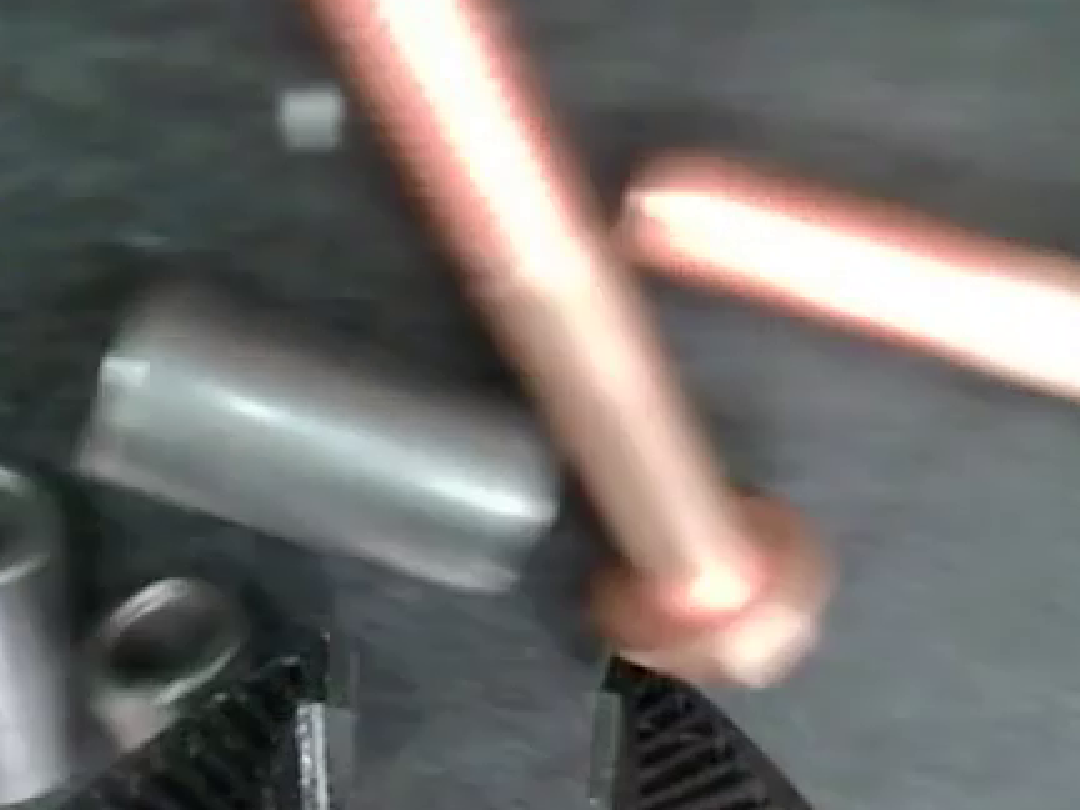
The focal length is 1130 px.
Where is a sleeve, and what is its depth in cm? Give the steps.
Pixel: (316, 436)
Opposite edges: (101, 368), (556, 519)
Apparent size = sqrt((556 - 101)^2 + (519 - 368)^2) = 479 px
Actual size ≈ 3.8 cm
Distance = focal length * actual size / apparent size = 1130 * 3.8 / 479 = 9.0 cm
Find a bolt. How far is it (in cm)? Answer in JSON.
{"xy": [516, 243], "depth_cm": 8.3}
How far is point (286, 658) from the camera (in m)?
0.12
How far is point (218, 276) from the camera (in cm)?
9.8
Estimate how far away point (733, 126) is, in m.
0.09
